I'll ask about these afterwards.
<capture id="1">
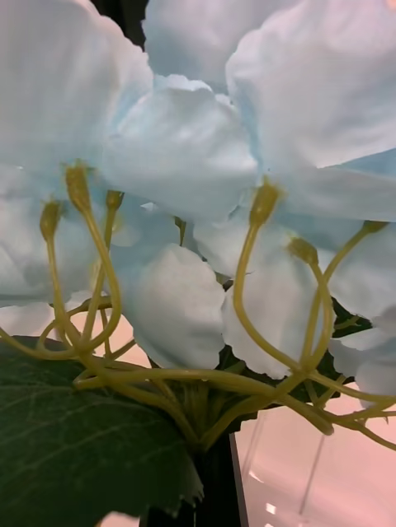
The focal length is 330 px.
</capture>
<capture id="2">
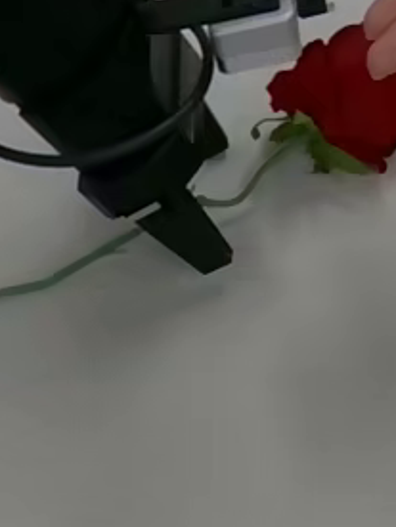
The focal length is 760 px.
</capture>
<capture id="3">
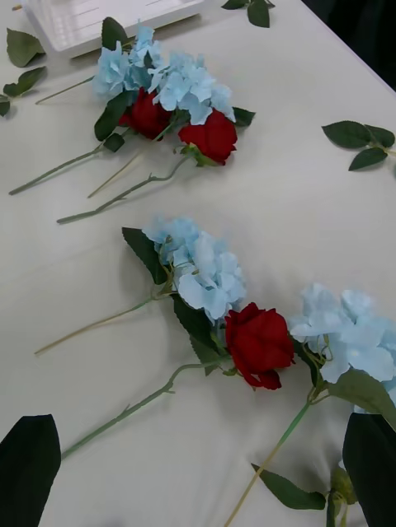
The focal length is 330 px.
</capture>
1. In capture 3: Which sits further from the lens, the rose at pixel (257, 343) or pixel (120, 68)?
Pixel (120, 68).
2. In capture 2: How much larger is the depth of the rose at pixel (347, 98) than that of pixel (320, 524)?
7.0 cm.
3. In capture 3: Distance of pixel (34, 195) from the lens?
54.6 cm.
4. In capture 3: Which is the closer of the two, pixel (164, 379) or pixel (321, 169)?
Pixel (164, 379).
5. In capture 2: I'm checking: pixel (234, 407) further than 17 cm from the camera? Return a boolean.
True
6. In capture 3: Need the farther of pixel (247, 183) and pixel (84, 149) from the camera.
Pixel (84, 149).
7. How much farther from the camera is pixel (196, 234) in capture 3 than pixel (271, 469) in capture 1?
13.7 cm.
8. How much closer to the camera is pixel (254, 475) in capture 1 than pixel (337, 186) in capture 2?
19.7 cm.
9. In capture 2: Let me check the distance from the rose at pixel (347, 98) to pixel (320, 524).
23.0 cm.
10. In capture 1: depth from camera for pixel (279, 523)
25.4 cm.
